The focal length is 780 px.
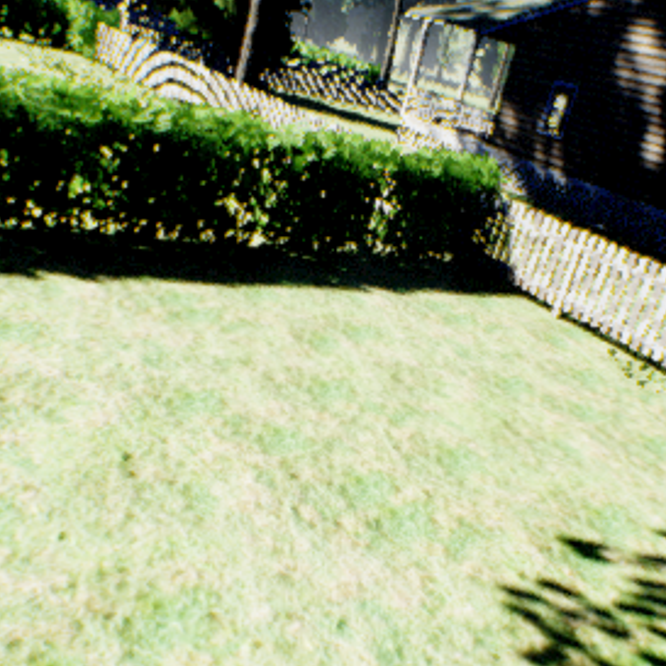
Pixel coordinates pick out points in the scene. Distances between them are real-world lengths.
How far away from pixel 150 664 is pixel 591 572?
11.2ft

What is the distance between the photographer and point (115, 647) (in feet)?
13.3

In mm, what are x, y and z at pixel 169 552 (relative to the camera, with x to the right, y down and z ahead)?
(-1027, 1403, 4884)

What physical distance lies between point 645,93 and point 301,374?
58.4 ft

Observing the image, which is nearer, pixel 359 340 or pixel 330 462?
pixel 330 462

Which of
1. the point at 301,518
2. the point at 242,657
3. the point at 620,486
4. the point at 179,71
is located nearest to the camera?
the point at 242,657

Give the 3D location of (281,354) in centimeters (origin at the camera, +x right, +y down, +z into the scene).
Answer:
(-53, 26, 834)

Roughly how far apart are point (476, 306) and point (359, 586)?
7.55m

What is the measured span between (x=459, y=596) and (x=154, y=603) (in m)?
2.01

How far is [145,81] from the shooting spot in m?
26.8

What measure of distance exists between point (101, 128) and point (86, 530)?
697 cm

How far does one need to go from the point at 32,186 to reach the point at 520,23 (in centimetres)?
1974

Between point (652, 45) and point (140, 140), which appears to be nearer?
point (140, 140)

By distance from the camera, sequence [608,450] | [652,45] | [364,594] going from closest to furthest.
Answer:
[364,594] → [608,450] → [652,45]

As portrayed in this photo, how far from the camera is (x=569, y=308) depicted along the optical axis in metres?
12.1

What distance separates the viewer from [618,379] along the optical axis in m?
10.2

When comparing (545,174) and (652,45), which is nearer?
(652,45)

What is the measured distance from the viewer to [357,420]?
23.9ft

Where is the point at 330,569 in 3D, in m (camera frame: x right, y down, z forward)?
(-0.01, 1.58, 5.08)

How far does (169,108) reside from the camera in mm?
10072

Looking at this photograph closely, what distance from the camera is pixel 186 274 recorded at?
10099 millimetres

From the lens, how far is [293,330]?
9116 millimetres

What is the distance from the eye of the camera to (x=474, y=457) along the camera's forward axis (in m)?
7.11
